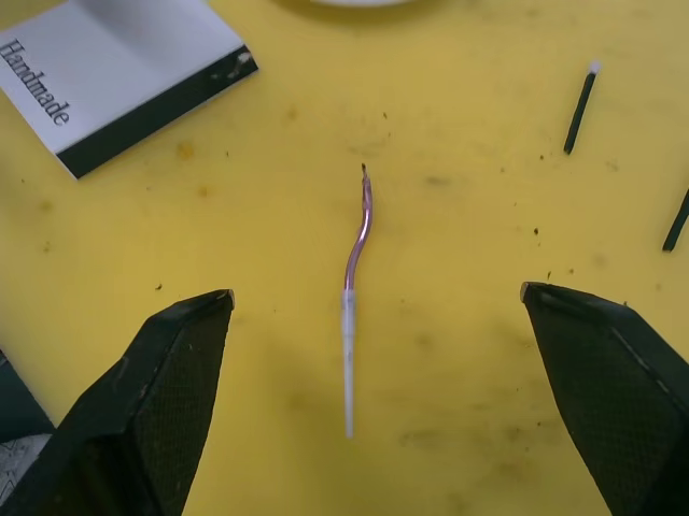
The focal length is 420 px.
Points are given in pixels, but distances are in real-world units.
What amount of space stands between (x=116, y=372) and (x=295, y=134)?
116 mm

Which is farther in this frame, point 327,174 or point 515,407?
point 327,174

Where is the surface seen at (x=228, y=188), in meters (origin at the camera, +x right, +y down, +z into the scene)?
(-0.041, -0.025, 0.153)

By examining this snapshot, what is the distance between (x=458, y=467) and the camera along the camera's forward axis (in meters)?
0.12

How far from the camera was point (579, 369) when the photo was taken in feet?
0.27

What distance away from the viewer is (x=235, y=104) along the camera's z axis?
0.17 meters

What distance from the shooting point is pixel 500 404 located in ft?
0.41

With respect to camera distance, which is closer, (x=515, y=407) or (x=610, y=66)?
(x=515, y=407)

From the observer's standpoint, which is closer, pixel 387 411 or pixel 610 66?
pixel 387 411

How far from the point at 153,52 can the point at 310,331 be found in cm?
12.8

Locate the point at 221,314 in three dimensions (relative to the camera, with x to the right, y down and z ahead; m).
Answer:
(-0.027, 0.013, 0.095)

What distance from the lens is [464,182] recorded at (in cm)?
15.5

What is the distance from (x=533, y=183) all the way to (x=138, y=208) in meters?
0.14

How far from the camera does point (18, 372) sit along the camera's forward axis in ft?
0.42

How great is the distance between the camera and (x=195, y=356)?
0.260 ft

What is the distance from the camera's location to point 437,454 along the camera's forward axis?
4.74 inches

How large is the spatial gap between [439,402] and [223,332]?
6.9 centimetres

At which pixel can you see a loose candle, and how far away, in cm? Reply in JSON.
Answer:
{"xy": [349, 301], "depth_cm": 13.7}
